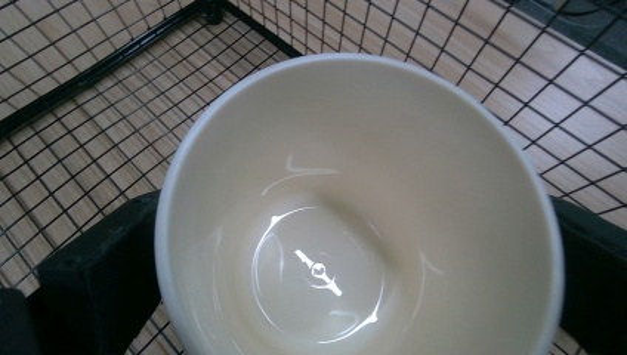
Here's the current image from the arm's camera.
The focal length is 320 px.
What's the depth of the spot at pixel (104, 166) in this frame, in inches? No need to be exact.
I'd estimate 7 inches.
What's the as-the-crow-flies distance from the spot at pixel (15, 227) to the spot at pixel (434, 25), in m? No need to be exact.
My estimate is 0.28 meters.
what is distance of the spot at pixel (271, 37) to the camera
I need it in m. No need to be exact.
0.21 meters or so.
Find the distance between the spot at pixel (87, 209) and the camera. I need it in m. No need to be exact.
0.17 meters, roughly.
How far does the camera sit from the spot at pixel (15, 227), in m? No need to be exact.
Depth: 0.16 meters.
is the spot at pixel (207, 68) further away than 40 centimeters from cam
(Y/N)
N
